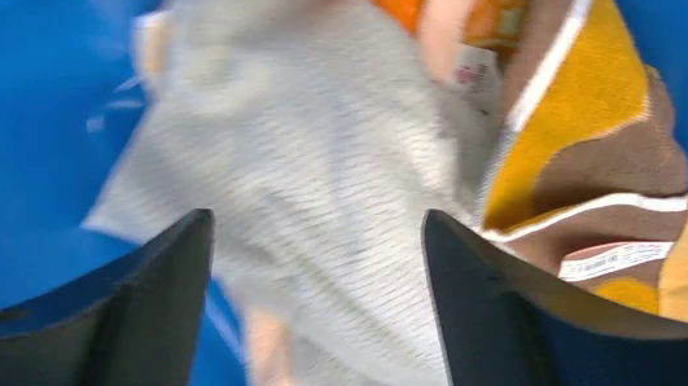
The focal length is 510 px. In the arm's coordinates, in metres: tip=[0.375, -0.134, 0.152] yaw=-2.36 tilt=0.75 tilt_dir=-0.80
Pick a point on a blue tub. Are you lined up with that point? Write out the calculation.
Blue tub: pixel (16, 35)
Spot straight below the gripper: (318, 179)
Error right in the image ≈ -0.108 m
Error up in the image ≈ 0.060 m
Image right, in the arm's axes = (cos(yaw), sin(yaw)) = (cos(-2.36), sin(-2.36)) = (-0.710, -0.704)
Image up, in the arm's axes = (-sin(yaw), cos(yaw)) = (0.704, -0.710)
Move = error right × image right + error up × image up = -0.108 × (-0.710, -0.704) + 0.060 × (0.704, -0.710) = (0.119, 0.033) m
New position = tip + move = (0.375, -0.134) + (0.119, 0.033) = (0.494, -0.101) m
Length of the move = √(0.119² + 0.033²) = 0.123 m
Lined up (within 0.02 m)? 0.123 ≥ 0.02, so no
